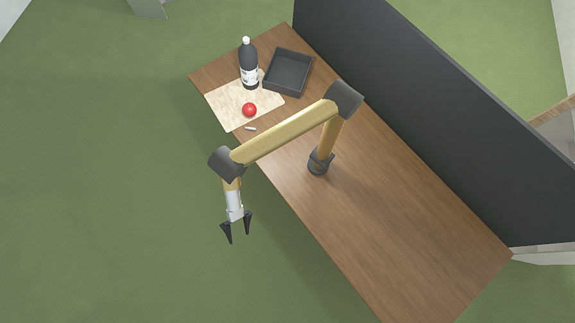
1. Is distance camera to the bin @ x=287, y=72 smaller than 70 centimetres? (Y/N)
N
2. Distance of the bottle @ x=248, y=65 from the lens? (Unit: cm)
131 centimetres
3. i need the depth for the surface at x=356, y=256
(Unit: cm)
123 centimetres
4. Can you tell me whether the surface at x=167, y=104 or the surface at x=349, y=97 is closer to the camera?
The surface at x=349, y=97
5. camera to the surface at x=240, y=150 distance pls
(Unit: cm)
78 centimetres
